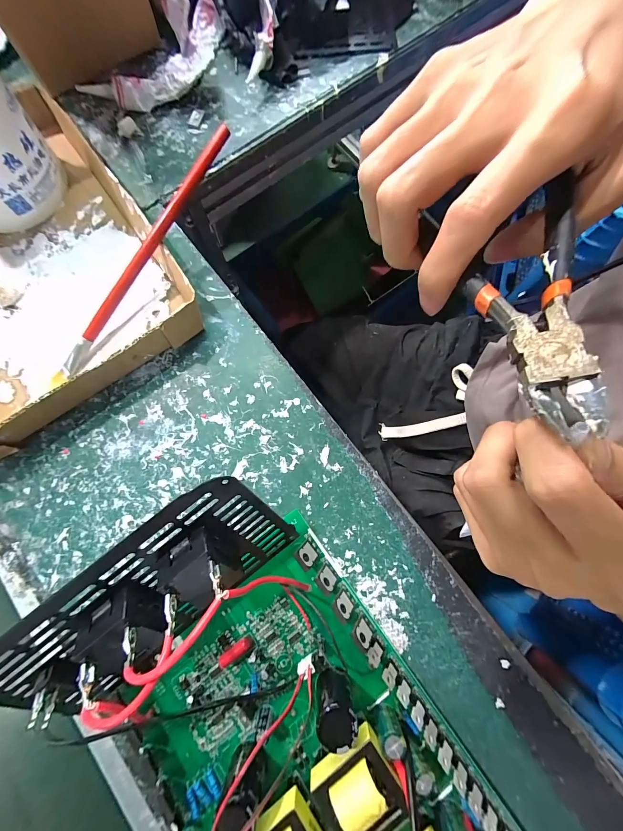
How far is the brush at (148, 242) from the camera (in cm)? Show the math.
Edge pixels: (228, 128), (54, 388)
Physical size across the view ~ 26.3 cm
Size in the image = sqrt((228 - 54)**2 + (388 - 128)**2) = 313 px
Focal length ~ 310 px
Depth = focal length * physical size / size in the image = 310 * 26.3 / 313 = 26.0 cm
